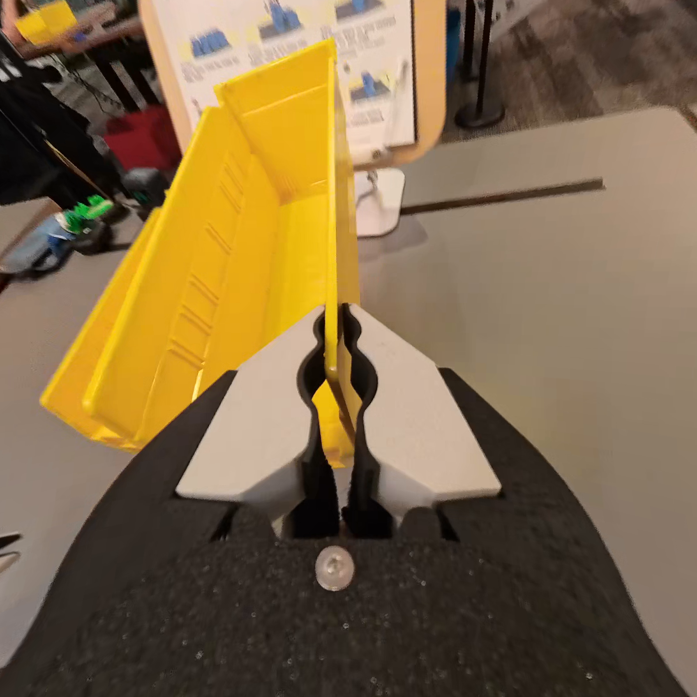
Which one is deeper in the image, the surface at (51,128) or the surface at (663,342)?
The surface at (51,128) lies farther out.
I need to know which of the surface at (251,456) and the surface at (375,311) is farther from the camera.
I'd go with the surface at (375,311).
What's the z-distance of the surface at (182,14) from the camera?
It's roughly 36.0 cm from the lens.
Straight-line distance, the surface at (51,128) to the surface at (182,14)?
They're about 123.9 cm apart.
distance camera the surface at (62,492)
Around 39.1 cm.
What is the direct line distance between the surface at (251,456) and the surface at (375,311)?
Straight line: 37.1 cm.
